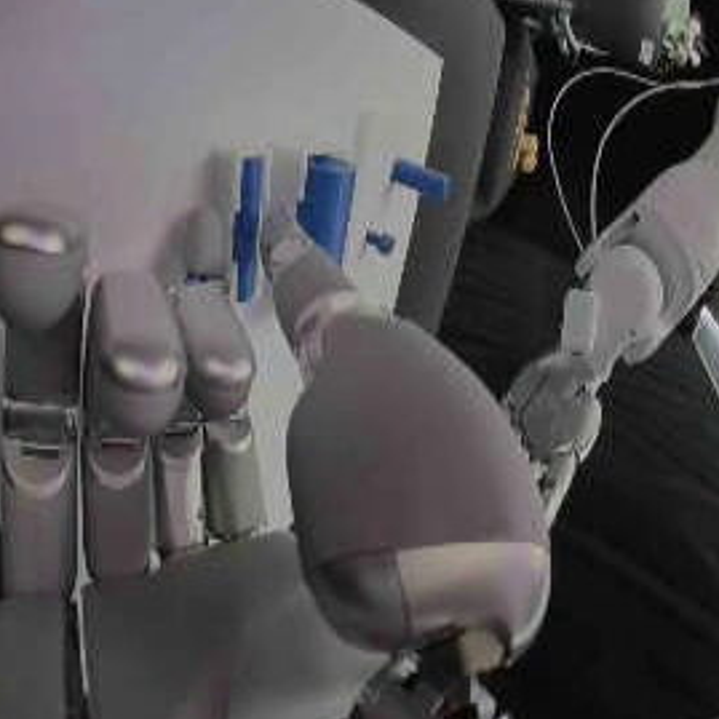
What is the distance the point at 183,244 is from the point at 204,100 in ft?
0.147

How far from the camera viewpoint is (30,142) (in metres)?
0.059

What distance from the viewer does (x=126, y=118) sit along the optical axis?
0.270 feet

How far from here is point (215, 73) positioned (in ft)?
0.340

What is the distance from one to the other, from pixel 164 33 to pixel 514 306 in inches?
81.22

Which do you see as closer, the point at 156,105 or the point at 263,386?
the point at 156,105

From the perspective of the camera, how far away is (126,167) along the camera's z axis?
0.291 ft

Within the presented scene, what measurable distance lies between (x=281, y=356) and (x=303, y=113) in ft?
0.375

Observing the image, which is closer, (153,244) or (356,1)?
(153,244)

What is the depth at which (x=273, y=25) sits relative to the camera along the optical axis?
0.118m

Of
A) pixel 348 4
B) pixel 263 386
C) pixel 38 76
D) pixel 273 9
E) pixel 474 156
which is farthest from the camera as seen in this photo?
pixel 474 156

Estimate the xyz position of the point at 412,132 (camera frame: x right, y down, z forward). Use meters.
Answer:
(0.050, -0.148, 0.276)

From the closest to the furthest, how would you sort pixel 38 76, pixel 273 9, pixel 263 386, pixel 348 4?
pixel 38 76 → pixel 273 9 → pixel 348 4 → pixel 263 386

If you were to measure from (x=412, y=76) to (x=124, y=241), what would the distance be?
237mm

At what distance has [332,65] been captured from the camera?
0.159 metres

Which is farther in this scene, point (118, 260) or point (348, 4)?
point (348, 4)

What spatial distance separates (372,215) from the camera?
0.837 ft

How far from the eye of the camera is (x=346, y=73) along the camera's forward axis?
17.0cm

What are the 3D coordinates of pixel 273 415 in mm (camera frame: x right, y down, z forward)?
(-56, 31, 235)

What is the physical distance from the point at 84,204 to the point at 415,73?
25.1cm

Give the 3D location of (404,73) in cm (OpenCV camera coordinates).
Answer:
(4.1, -16.2, 22.9)

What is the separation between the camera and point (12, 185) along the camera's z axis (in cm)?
5.8

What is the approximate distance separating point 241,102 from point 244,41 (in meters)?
0.020
